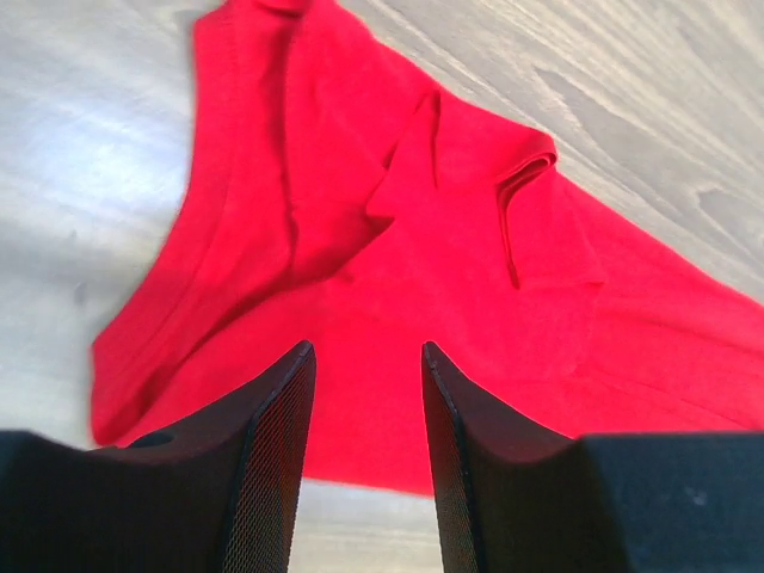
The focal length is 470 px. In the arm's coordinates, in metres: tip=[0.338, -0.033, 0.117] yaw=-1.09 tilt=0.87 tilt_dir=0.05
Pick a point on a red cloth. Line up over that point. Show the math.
Red cloth: at (367, 215)
Where the gripper would land: (293, 313)
Gap right in the picture ≈ 0.041 m
Gap up in the picture ≈ 0.048 m
Picture right, in the arm's axes = (cos(yaw), sin(yaw)) = (cos(-1.09), sin(-1.09)) = (0.462, -0.887)
Picture up, in the arm's axes = (-sin(yaw), cos(yaw)) = (0.887, 0.462)
Move = gap right × picture right + gap up × picture up = 0.041 × (0.462, -0.887) + 0.048 × (0.887, 0.462) = (0.062, -0.014) m
New position = tip + move = (0.338, -0.033) + (0.062, -0.014) = (0.400, -0.047) m
Distance to move = √(0.062² + (-0.014)²) = 0.064 m
Already lined up (within 0.02 m)? 0.064 ≥ 0.02, so no
